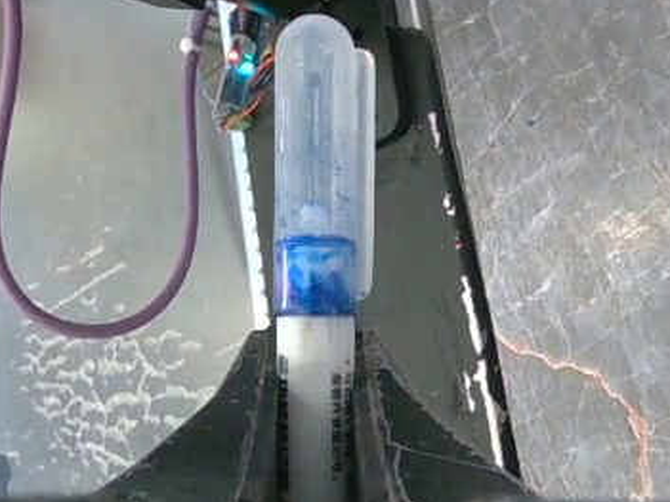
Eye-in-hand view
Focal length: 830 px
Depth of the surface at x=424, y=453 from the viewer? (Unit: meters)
0.090 m
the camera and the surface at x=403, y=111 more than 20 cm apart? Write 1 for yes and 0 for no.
1
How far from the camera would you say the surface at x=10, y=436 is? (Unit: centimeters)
59.4 cm
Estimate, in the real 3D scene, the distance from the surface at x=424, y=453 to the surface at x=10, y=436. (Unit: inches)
22.5 in
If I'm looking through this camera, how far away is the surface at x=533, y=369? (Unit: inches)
11.7 in
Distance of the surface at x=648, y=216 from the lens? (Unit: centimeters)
27.1 cm
